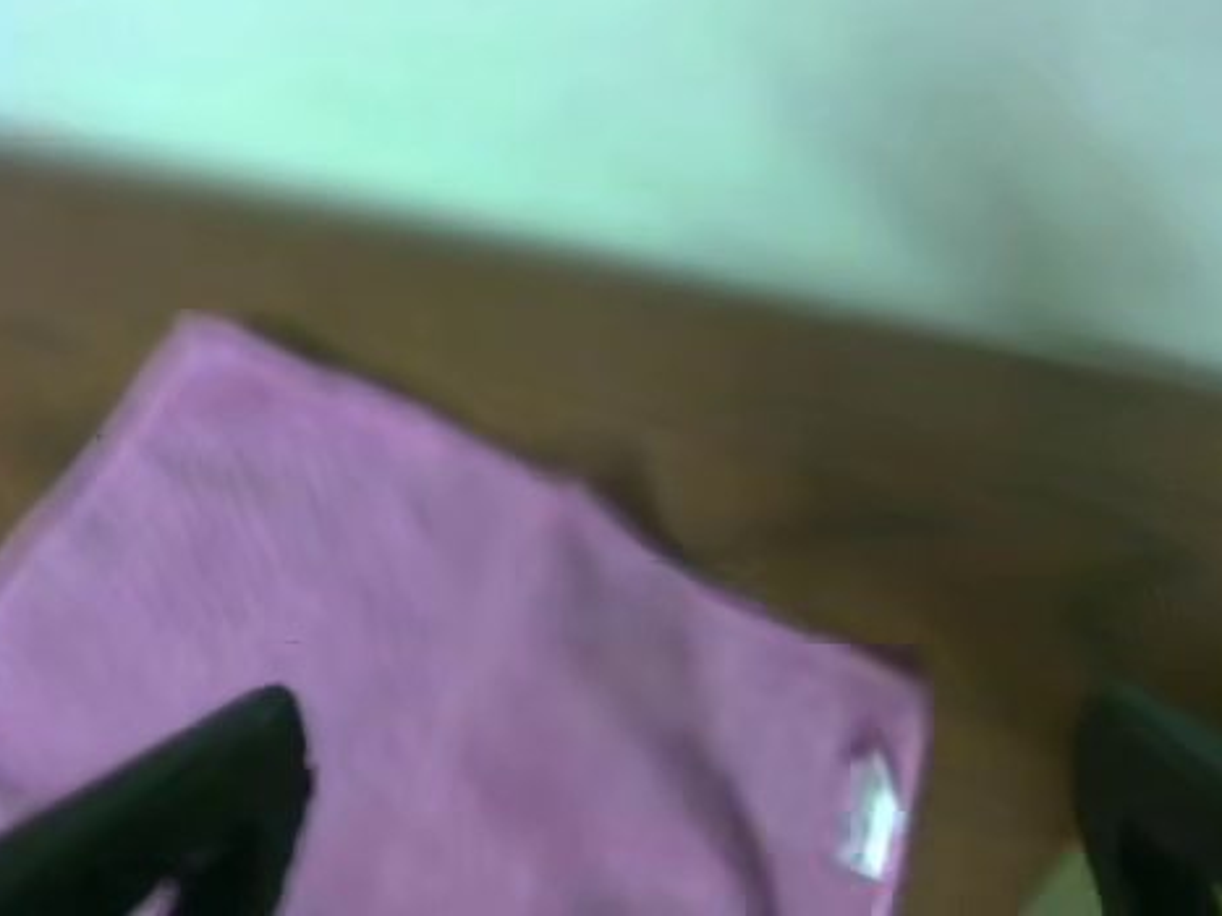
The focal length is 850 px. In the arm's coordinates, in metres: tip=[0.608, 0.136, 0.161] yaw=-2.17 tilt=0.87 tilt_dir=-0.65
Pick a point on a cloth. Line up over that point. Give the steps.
Cloth: at (587, 734)
Where the gripper would land: (642, 805)
Error right in the picture ≈ -0.017 m
Error up in the picture ≈ 0.019 m
Picture right, in the arm's axes = (cos(yaw), sin(yaw)) = (cos(-2.17), sin(-2.17)) = (-0.564, -0.826)
Picture up, in the arm's axes = (-sin(yaw), cos(yaw)) = (0.826, -0.564)
Move = error right · picture right + error up · picture up = -0.017 · (-0.564, -0.826) + 0.019 · (0.826, -0.564) = (0.025, 0.003) m
Goal = tip + move = (0.608, 0.136) + (0.025, 0.003) = (0.633, 0.139) m
Distance to move = √(0.025² + 0.003²) = 0.025 m
Lined up already (within 0.02 m)? 0.025 ≥ 0.02, so no
